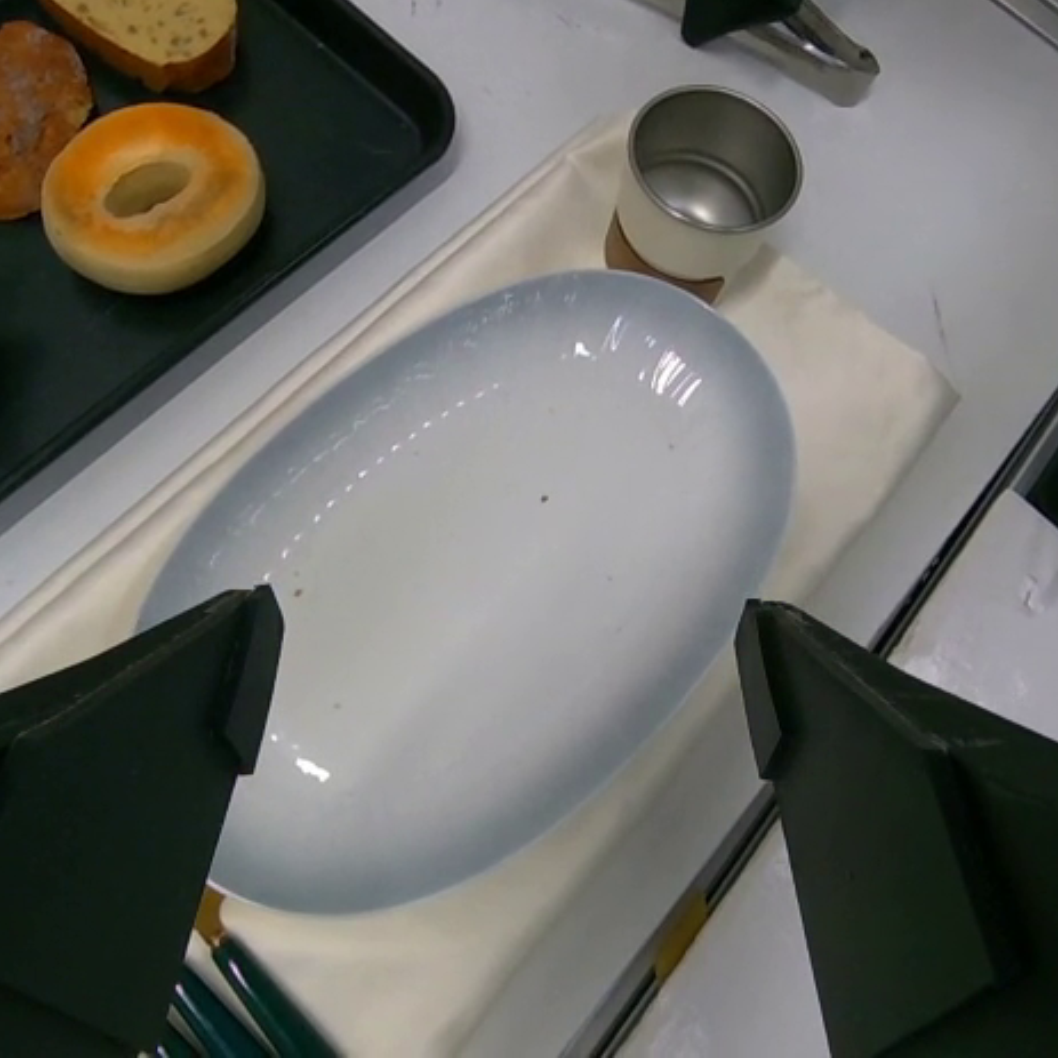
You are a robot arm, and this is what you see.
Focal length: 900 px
Q1. From which side should air be blown at the doughnut to move it toward the photo's middle, right or left?
A. right
B. left
A1. B.

Q2. Taking x to grow rightward, would the offset dx = x_object - x_centre for the doughnut be positive or negative?
A. positive
B. negative
A2. B.

